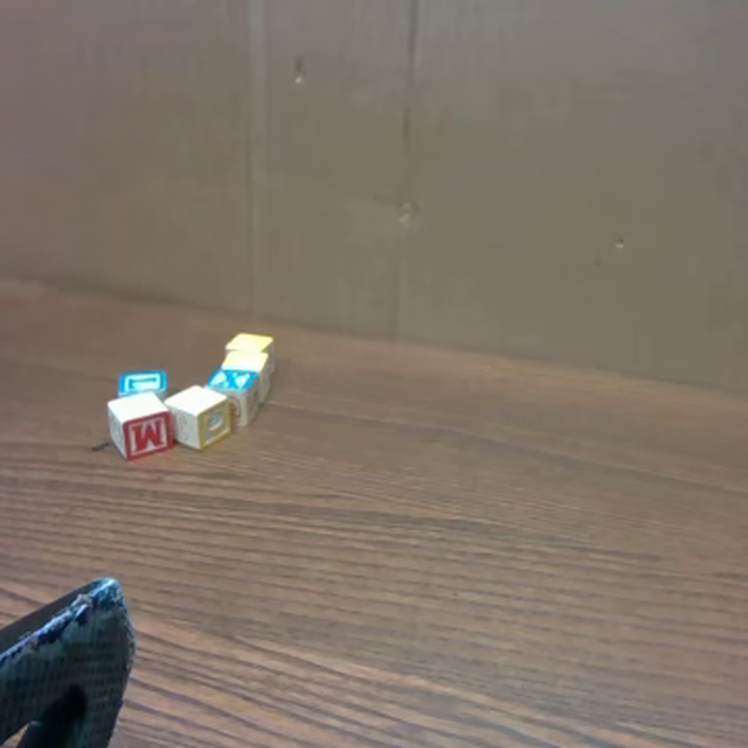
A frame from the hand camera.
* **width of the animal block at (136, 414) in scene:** 4cm
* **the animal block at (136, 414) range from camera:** 43cm
